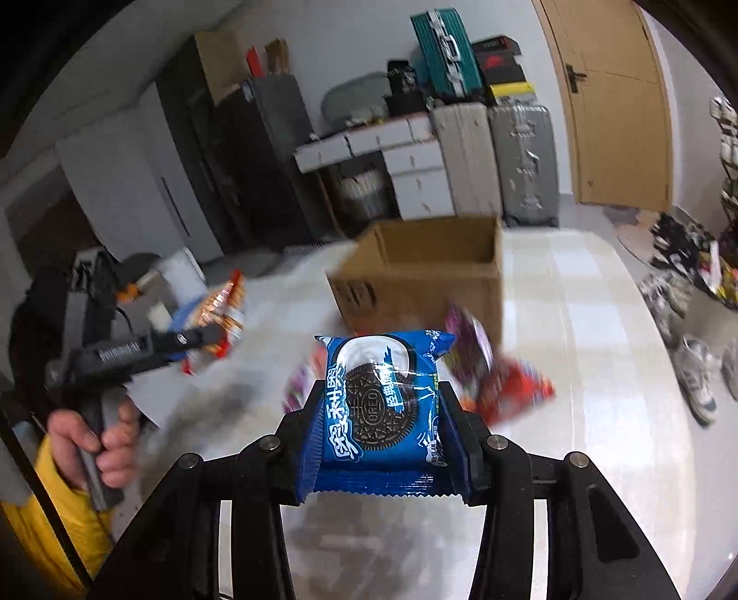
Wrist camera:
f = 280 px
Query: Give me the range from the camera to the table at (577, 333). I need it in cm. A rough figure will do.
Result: 29 cm.
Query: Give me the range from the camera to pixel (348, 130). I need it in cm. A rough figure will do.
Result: 157 cm.
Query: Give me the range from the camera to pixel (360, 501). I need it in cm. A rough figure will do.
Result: 22 cm.
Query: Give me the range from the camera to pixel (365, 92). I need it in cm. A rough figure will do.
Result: 162 cm.
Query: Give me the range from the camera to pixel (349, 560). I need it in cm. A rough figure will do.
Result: 17 cm.
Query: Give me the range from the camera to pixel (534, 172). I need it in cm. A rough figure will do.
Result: 132 cm.
